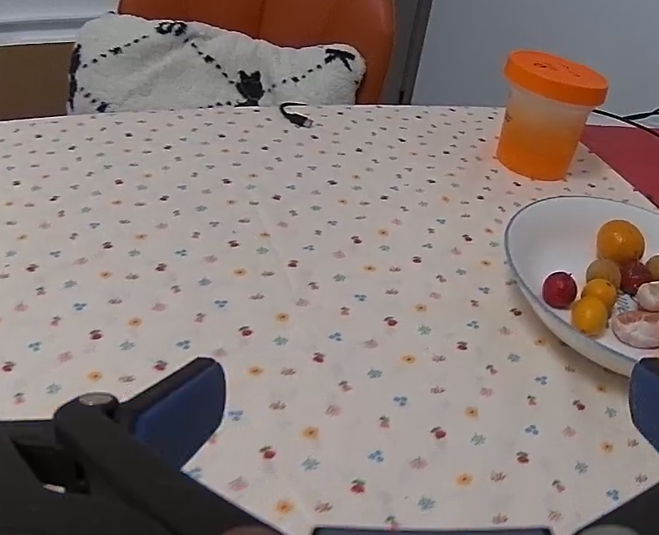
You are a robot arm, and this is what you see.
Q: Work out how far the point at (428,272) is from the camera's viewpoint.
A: 42.5 cm.
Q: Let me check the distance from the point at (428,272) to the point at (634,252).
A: 16.0 cm.
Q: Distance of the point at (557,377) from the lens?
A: 34.9 cm.
